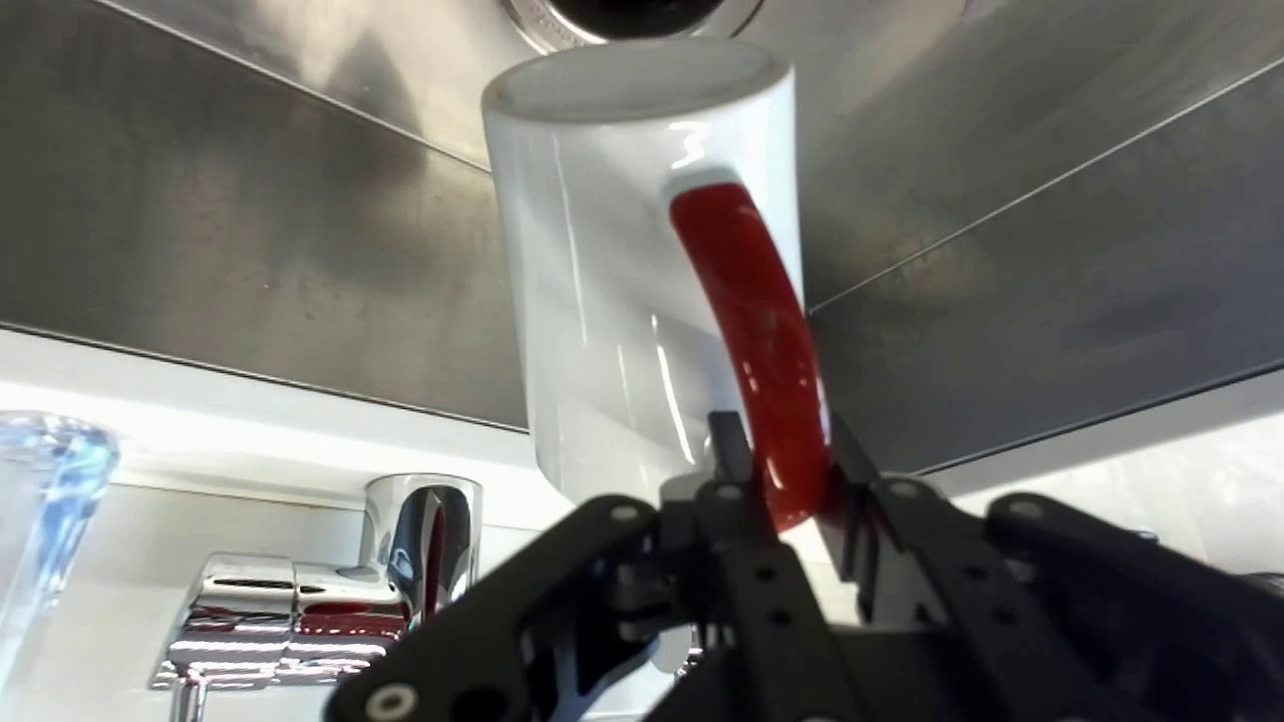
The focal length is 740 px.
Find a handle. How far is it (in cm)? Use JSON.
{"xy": [719, 227], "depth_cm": 14.7}
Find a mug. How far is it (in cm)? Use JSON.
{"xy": [639, 128], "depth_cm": 14.9}
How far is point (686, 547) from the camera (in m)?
0.120
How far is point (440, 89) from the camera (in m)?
0.354
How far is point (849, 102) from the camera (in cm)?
37.8
